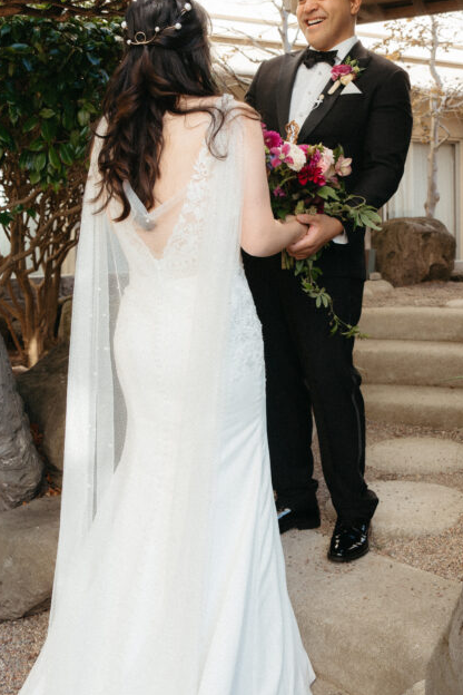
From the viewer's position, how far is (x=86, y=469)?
2.66 metres

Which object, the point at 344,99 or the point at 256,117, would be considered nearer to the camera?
the point at 256,117

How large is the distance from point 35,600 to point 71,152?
216cm

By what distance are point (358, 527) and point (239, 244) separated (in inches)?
53.3

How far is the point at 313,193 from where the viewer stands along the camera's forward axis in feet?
9.25

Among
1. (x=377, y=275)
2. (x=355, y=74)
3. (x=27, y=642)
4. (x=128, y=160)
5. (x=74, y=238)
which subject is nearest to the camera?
(x=128, y=160)

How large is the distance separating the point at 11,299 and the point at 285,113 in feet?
9.56

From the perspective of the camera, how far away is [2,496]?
399 cm

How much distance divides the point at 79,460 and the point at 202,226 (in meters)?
0.88

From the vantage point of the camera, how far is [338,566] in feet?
10.4

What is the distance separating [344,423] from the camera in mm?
3124

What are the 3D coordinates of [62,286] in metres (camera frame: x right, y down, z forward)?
(-1.40, -0.51, 6.67)

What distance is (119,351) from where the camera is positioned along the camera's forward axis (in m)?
2.61

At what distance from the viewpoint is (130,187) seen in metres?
2.46

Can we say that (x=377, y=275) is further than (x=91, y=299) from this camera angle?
Yes

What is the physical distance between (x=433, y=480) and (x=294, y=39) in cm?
1041

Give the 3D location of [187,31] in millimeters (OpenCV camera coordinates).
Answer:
(-134, -965, 2393)

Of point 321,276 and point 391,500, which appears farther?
point 391,500

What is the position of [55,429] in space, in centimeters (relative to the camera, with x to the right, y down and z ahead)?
(-92, 42, 423)

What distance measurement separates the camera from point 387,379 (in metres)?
5.38

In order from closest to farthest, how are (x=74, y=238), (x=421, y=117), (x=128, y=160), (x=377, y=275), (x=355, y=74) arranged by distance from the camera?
1. (x=128, y=160)
2. (x=355, y=74)
3. (x=74, y=238)
4. (x=377, y=275)
5. (x=421, y=117)

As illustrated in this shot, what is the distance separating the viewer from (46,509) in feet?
12.8

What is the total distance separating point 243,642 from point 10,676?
1396 millimetres
